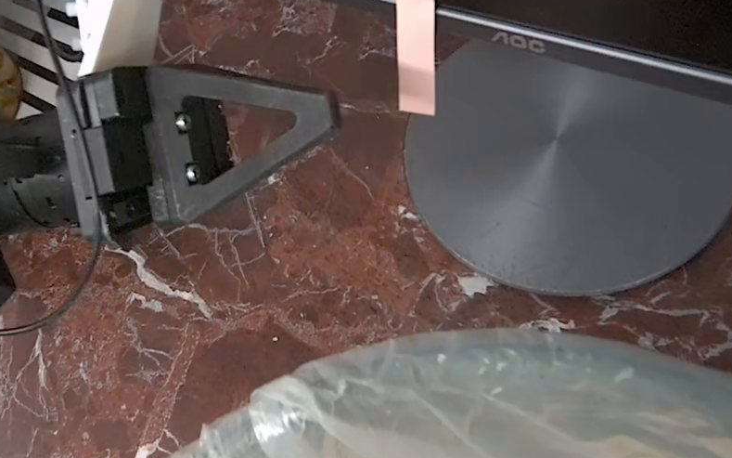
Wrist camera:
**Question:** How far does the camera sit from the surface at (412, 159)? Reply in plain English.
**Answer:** About 0.473 m.

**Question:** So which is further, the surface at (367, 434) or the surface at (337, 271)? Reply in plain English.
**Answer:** The surface at (337, 271) is further away.

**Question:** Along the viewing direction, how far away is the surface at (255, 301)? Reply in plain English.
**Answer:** It's about 0.475 m away.

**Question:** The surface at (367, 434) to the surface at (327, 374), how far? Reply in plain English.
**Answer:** approx 0.018 m

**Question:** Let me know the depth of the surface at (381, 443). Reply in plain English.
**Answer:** Roughly 0.174 m from the viewpoint.

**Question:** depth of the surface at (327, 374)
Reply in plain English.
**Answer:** The depth is 0.166 m.

